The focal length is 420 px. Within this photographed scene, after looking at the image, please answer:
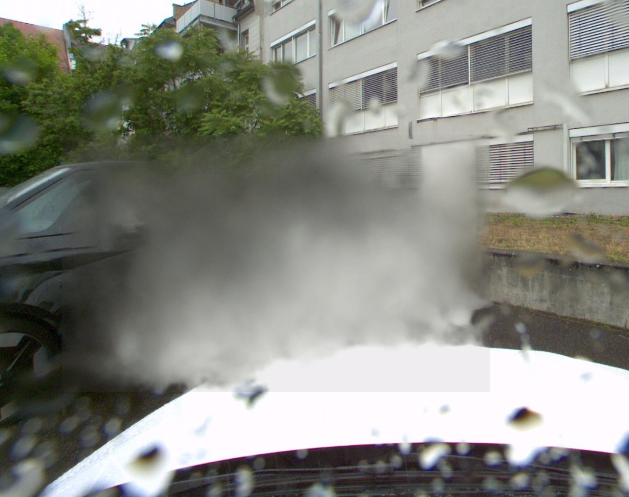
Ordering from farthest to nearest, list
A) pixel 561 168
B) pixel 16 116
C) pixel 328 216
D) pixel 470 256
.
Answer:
pixel 16 116 → pixel 561 168 → pixel 470 256 → pixel 328 216

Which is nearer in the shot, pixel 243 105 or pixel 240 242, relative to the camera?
pixel 240 242

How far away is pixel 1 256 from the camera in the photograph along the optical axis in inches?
137

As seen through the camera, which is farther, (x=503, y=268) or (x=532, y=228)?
(x=532, y=228)

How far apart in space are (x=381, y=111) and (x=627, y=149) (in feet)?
28.6

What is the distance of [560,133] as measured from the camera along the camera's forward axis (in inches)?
356

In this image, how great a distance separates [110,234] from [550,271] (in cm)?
433

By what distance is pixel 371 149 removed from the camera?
50.3 ft

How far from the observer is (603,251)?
443 cm

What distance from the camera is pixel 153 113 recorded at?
17238 mm

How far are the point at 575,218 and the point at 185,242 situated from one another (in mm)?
7688

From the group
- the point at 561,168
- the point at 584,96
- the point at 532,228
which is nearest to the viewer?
the point at 532,228

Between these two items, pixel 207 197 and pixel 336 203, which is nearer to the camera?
pixel 207 197

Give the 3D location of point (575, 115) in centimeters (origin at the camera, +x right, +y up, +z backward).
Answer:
(625, 311, -864)

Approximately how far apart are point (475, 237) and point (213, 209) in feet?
13.5

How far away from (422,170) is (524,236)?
783cm

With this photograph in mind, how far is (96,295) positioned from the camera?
148 inches

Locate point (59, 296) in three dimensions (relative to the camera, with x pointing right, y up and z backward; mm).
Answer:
(-1731, -303, -3599)

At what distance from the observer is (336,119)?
17.3 meters

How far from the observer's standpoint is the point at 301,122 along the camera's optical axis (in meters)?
13.8

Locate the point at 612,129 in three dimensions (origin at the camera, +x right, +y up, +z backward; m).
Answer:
(6.75, 2.59, -8.01)

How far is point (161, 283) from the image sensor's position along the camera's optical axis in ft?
13.1

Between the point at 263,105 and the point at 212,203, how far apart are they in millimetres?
12961
